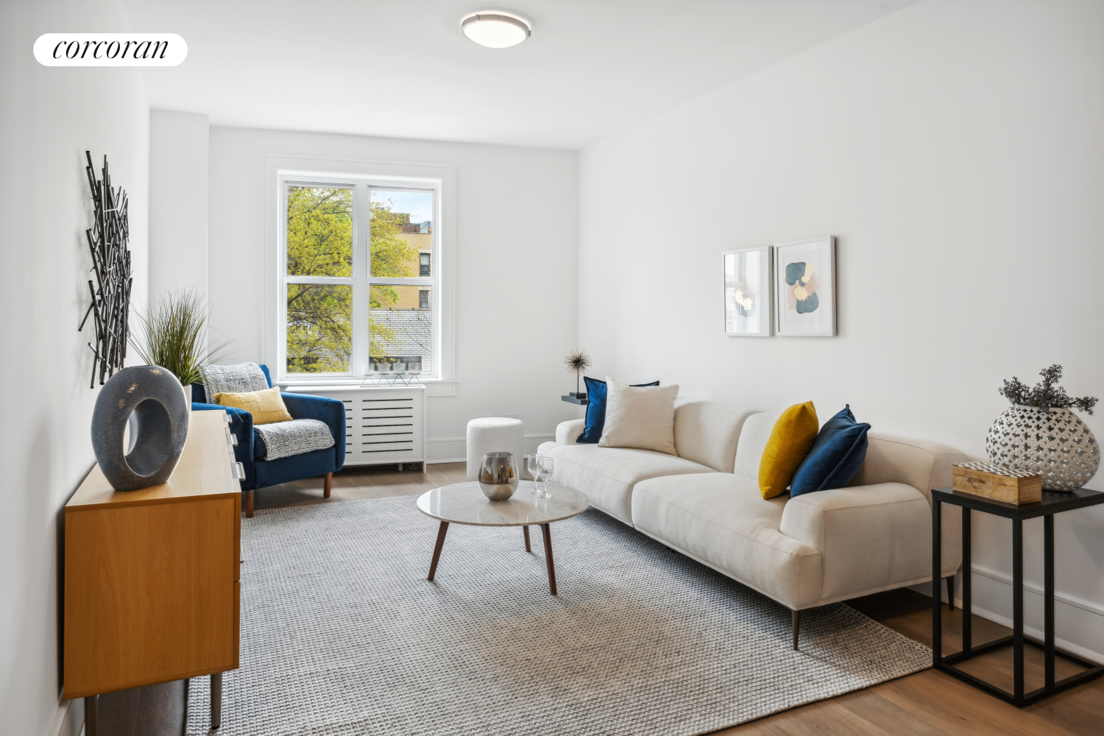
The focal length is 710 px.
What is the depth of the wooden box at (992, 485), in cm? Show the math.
Edge pixels: (952, 473), (1041, 492)
Real size ≈ 29.0 cm
Apparent size = √((1041 − 952)² + (492 − 473)²) = 91 px
Depth = focal length × real size / apparent size = 710 × 29.0 / 91 = 226.3 cm
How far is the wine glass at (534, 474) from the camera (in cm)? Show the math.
Edge pixels: (531, 453), (533, 495)
Real size ≈ 18.8 cm
Apparent size = √((533 − 531)² + (495 − 453)²) = 42 px
Depth = focal length × real size / apparent size = 710 × 18.8 / 42 = 317.8 cm
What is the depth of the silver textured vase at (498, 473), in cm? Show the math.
Edge pixels: (498, 451), (498, 501)
Real size ≈ 21.8 cm
Apparent size = 501 − 451 = 50 px
Depth = focal length × real size / apparent size = 710 × 21.8 / 50 = 309.6 cm
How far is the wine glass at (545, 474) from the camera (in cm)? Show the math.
Edge pixels: (545, 455), (546, 498)
Real size ≈ 19.2 cm
Apparent size = √((546 − 545)² + (498 − 455)²) = 43 px
Depth = focal length × real size / apparent size = 710 × 19.2 / 43 = 317.0 cm
